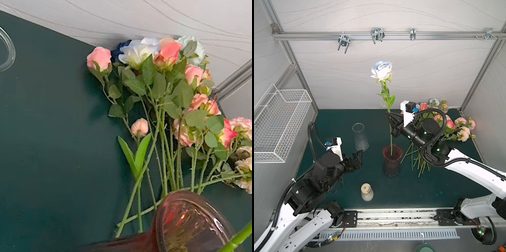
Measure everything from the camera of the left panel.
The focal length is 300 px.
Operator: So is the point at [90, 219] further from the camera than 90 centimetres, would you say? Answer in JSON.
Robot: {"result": false}
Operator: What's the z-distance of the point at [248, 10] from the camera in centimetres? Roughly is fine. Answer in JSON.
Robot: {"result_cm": 82}
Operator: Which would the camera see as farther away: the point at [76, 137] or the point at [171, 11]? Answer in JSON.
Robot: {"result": "point at [171, 11]"}
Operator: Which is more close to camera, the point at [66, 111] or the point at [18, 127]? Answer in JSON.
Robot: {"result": "point at [18, 127]"}
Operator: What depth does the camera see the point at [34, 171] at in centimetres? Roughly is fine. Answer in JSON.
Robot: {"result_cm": 44}
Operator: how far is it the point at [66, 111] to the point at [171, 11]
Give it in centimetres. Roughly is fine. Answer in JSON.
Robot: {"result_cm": 35}
